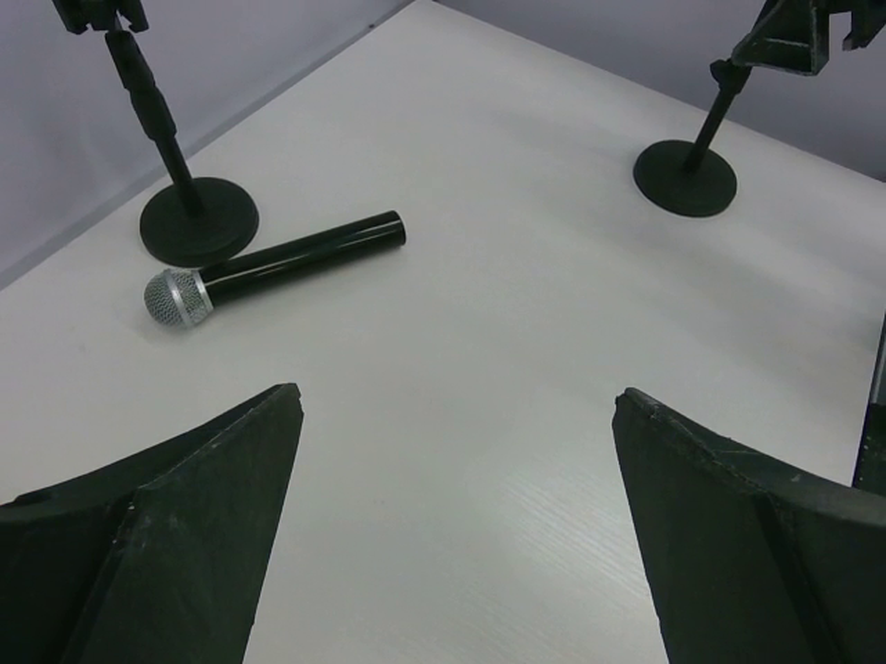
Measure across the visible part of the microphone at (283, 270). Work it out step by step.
Real size ≈ 22.8 cm
Endpoints: (147, 307), (404, 239)
Size in pixels = sqrt((404 - 147)^2 + (307 - 239)^2) = 266 px
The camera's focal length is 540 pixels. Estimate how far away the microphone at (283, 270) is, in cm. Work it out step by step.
Distance = focal length * real size / size in pixels = 540 * 22.8 / 266 = 46.3 cm
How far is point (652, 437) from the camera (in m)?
0.119
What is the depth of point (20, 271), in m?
0.501
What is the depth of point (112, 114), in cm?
52.6
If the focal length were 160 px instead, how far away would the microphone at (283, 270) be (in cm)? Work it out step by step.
Distance = focal length * real size / size in pixels = 160 * 22.8 / 266 = 13.7 cm
